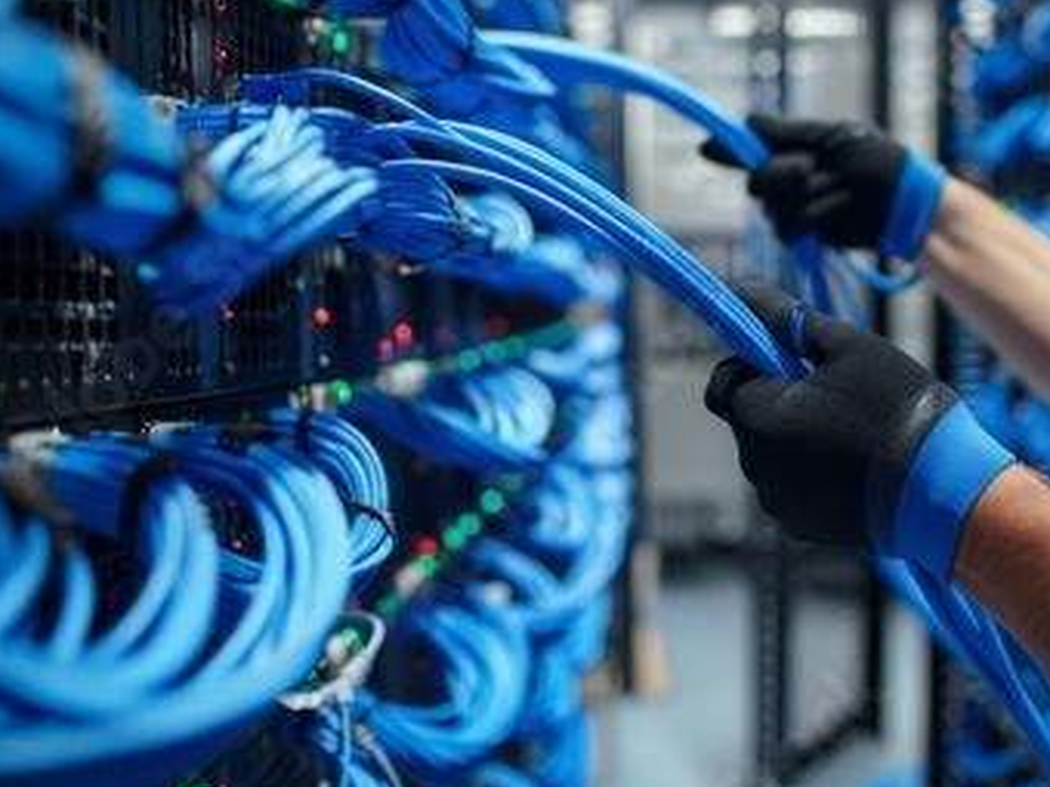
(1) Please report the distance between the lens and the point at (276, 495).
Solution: That's 43.2 centimetres.
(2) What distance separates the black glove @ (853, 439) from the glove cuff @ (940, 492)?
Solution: Estimated: 4.8 centimetres.
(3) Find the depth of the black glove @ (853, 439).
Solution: Depth: 55.2 centimetres.
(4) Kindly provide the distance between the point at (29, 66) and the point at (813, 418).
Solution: Best guess: 37.3 centimetres.
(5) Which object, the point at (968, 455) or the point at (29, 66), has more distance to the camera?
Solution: The point at (968, 455) is farther.
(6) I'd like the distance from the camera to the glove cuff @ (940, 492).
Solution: The camera is 53.5 centimetres from the glove cuff @ (940, 492).
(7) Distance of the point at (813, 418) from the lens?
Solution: The depth is 55.6 centimetres.
